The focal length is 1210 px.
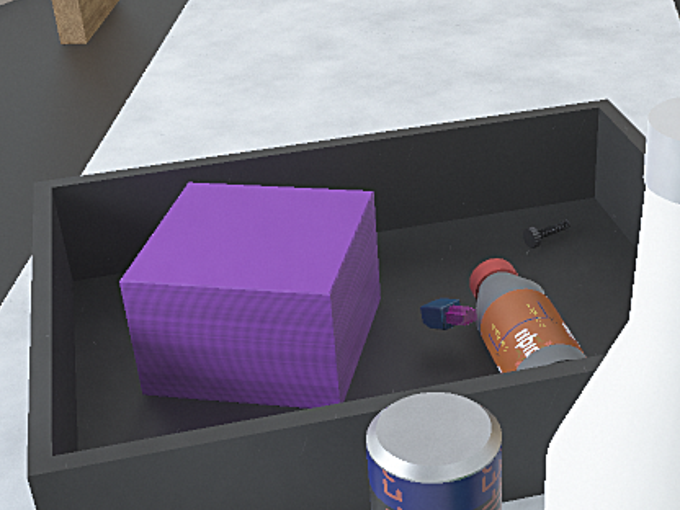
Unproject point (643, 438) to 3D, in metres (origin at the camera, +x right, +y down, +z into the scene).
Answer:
(0.083, 0.051, 0.326)

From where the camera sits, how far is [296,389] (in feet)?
2.250

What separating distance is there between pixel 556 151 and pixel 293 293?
28.8cm

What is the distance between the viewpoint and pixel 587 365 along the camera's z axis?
589 millimetres

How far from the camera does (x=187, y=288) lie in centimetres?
66.5

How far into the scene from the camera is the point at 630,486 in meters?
0.329

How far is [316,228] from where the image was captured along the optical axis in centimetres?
70.8

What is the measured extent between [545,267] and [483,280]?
0.085 m

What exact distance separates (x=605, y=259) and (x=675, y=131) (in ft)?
1.717

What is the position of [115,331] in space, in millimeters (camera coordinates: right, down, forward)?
(-143, 49, 776)

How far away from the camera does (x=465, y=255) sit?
2.704 ft

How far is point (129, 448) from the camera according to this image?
1.837 ft

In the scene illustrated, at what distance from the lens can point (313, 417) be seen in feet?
1.868
